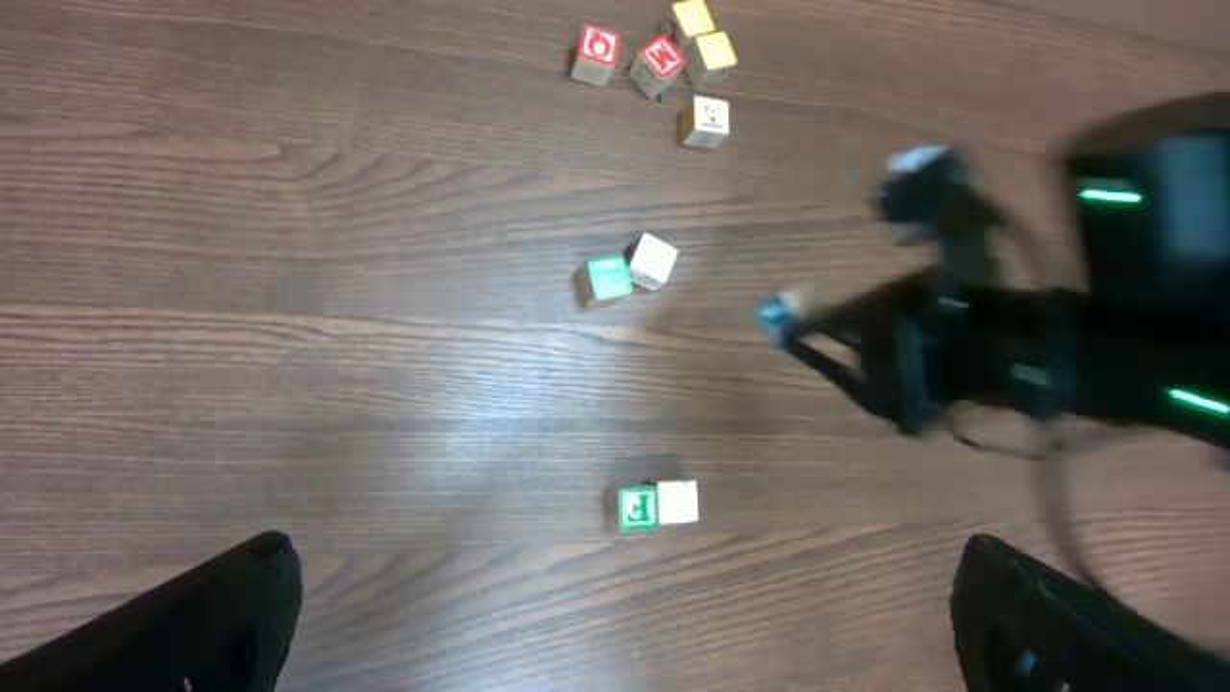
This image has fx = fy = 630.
Hey, can you tell me if the whitish block @ [706, 116] is narrower than 0.02 meters? Return a boolean.
false
As the camera sees it, how much left or right, up or down, and forward or back does the white block @ [677, 491] need to travel to get to the green block @ [639, 498]? [m]
left by 0.028 / down by 0.003 / back by 0.009
Tell me if the whitish block @ [706, 116] is up or down from the green block @ [639, 498] in this photo.
up
As seen in the frame, should the green block @ [639, 498] be carried up or down to reach the pale wooden block @ [712, 50]?
up
